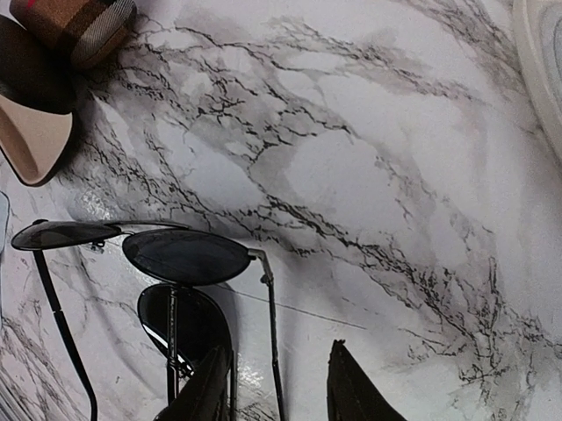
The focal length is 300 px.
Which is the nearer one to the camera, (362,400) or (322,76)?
(362,400)

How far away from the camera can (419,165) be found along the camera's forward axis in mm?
141

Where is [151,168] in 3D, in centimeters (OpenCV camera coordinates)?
(-6.8, -2.2, 15.8)

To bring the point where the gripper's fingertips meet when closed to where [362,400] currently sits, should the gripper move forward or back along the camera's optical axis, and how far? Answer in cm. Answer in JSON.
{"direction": "back", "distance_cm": 3.2}

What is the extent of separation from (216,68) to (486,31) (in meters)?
0.170

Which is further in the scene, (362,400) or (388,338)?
(388,338)

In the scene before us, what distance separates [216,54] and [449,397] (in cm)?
24.3

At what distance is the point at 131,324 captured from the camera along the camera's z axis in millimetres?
160

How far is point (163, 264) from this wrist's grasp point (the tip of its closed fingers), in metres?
0.056

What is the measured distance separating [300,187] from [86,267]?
14.1 centimetres

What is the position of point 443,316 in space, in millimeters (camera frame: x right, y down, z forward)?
(90, 58, 138)

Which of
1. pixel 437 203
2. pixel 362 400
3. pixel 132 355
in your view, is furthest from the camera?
pixel 132 355

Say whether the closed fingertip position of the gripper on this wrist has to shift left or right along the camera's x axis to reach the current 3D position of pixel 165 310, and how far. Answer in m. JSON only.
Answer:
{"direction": "left", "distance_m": 0.057}

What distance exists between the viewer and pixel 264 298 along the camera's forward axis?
15.0 centimetres

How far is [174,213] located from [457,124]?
0.160m

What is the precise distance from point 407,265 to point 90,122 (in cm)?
20.4

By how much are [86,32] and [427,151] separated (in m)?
0.202

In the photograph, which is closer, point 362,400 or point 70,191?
point 362,400

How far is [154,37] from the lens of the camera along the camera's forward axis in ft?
0.526

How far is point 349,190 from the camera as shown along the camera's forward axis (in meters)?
0.145

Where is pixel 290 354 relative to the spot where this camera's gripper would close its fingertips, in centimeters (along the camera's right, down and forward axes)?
(0.7, 2.6, 5.4)

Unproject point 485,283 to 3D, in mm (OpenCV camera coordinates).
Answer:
(116, 41, 135)

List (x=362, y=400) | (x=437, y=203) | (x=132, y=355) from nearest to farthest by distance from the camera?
(x=362, y=400)
(x=437, y=203)
(x=132, y=355)

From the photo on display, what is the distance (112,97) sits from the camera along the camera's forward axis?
163 millimetres

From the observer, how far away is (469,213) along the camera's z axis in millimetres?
137

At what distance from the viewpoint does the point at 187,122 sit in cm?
15.6

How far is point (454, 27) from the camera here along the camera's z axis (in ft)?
0.450
